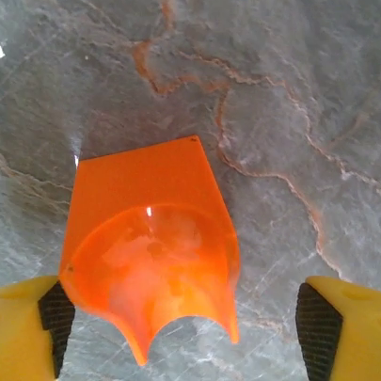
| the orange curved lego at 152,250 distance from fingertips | 1.9 cm |
